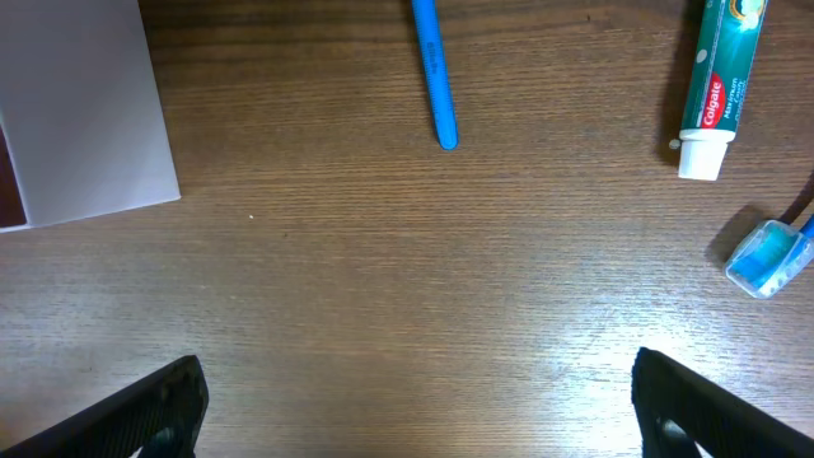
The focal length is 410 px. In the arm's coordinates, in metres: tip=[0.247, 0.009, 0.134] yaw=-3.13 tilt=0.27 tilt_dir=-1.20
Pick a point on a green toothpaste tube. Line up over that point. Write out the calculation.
Green toothpaste tube: at (721, 87)
Where the gripper would land: (428, 243)
Gap right in the image ≈ 0.134 m
Gap up in the image ≈ 0.082 m
Image right, in the arm's axes = (cos(yaw), sin(yaw)) = (cos(-3.13), sin(-3.13)) = (-1.000, -0.012)
Image up, in the arm's axes = (-sin(yaw), cos(yaw)) = (0.012, -1.000)
Move = gap right * image right + gap up * image up = 0.134 * (-1.000, -0.012) + 0.082 * (0.012, -1.000) = (-0.133, -0.084) m
Goal = tip + move = (0.247, 0.009) + (-0.133, -0.084) = (0.114, -0.075) m
Distance to move = sqrt((-0.133)^2 + (-0.084)^2) = 0.157 m
Already lined up (within 0.02 m)? 0.157 >= 0.02, so no
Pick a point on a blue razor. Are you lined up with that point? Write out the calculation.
Blue razor: at (430, 43)
Where the gripper would land: (428, 243)
Gap right in the image ≈ 0.000 m
Gap up in the image ≈ 0.105 m
Image right, in the arm's axes = (cos(yaw), sin(yaw)) = (cos(-3.13), sin(-3.13)) = (-1.000, -0.012)
Image up, in the arm's axes = (-sin(yaw), cos(yaw)) = (0.012, -1.000)
Move = gap right * image right + gap up * image up = 0.000 * (-1.000, -0.012) + 0.105 * (0.012, -1.000) = (0.001, -0.105) m
Goal = tip + move = (0.247, 0.009) + (0.001, -0.105) = (0.248, -0.096) m
Distance to move = sqrt(0.001^2 + (-0.105)^2) = 0.105 m
Lined up (within 0.02 m)? 0.105 >= 0.02, so no
